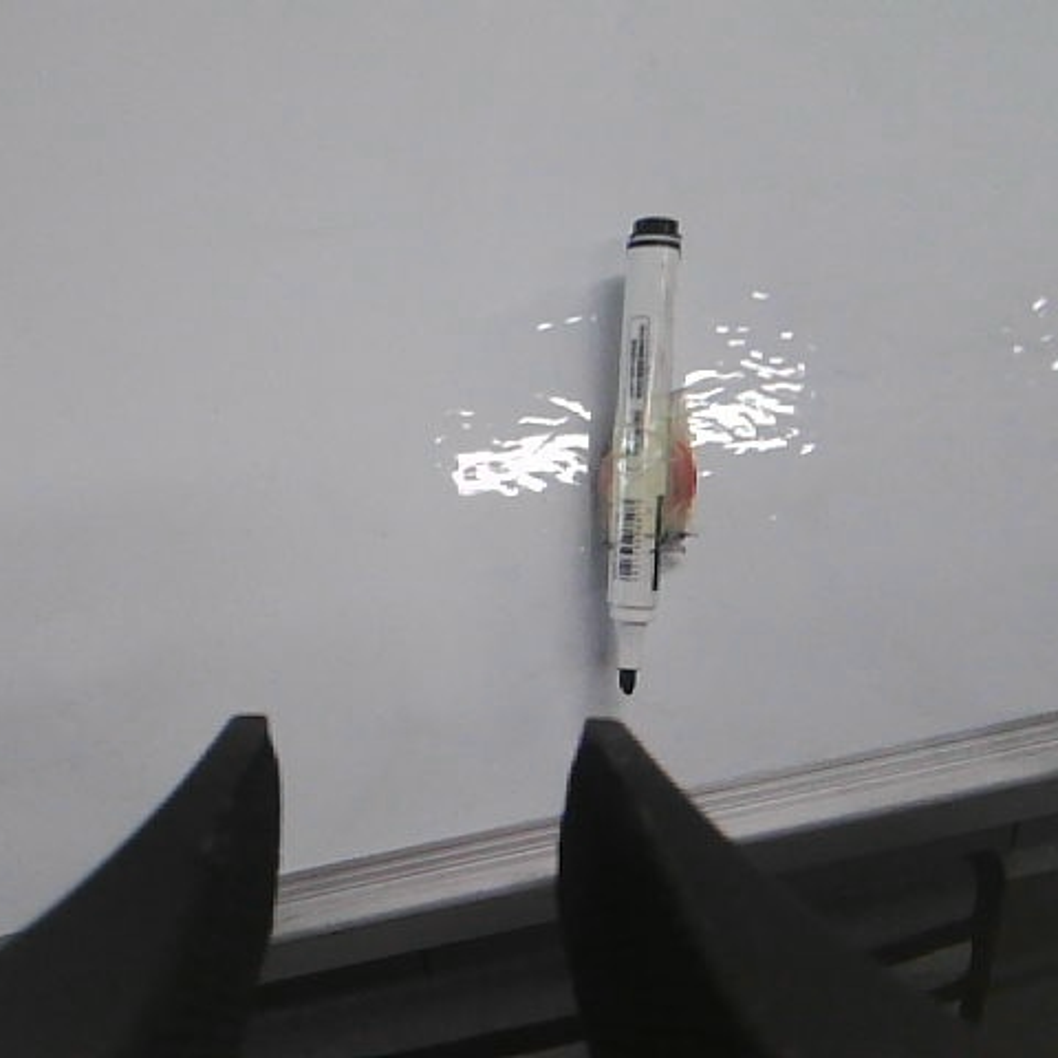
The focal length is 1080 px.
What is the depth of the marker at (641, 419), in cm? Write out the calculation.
Actual size ≈ 13.6 cm
Edges: (627, 693), (652, 220)
Apparent size = √((652 − 627)² + (693 − 220)²) = 474 px
Distance = focal length × actual size ÷ apparent size = 1080 × 13.6 ÷ 474 = 31.0 cm
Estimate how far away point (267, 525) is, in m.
0.33
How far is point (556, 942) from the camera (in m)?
0.41
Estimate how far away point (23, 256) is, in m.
0.32
